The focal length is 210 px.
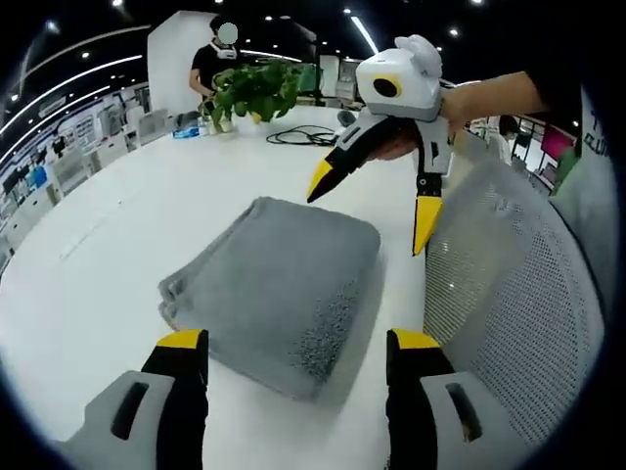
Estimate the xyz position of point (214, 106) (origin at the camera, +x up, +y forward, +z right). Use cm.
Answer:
(46.9, 57.7, -32.6)

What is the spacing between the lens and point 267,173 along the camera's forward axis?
0.42 m

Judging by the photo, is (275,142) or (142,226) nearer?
(142,226)

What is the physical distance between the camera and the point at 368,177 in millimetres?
429

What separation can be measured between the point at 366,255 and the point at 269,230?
104 millimetres

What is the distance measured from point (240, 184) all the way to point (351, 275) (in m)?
0.29

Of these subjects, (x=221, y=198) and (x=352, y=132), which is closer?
(x=352, y=132)

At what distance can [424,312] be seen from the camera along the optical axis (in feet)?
0.63

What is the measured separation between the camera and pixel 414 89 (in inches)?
4.95

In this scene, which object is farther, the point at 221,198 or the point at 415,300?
the point at 221,198

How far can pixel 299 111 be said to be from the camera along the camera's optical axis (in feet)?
3.98

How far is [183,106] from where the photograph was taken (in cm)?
211.3

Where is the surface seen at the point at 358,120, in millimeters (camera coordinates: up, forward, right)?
(134, 206, 60)

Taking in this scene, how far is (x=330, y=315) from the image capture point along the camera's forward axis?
0.14 meters

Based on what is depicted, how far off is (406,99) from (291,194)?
0.25 meters

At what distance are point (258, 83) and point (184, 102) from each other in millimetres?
2626

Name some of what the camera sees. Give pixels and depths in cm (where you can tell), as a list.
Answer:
- dark cable (293, 135)
- standing person (221, 65)
- plant (249, 93): 53.5 cm
- towel (279, 279): 17.2 cm
- white worktop (108, 256)
- chair (505, 294)

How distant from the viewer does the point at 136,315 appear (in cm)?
16.1
